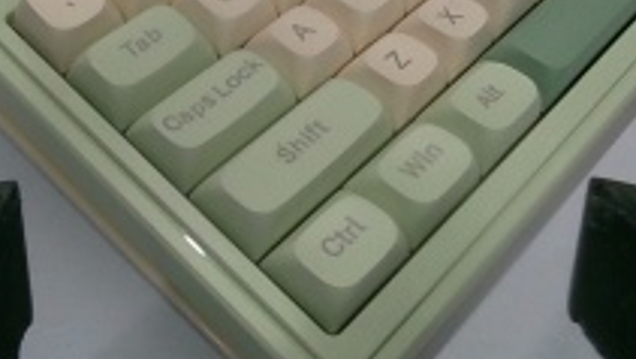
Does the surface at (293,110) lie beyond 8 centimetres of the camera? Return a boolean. True
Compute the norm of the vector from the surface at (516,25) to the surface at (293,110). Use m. About 0.064 metres apart.
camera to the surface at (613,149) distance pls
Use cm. 16.8 centimetres.
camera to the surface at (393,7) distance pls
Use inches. 6.1 inches or so.
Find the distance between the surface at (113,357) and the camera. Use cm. It's roughly 13.0 centimetres from the lens.
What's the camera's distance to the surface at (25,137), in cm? About 14.4 centimetres.
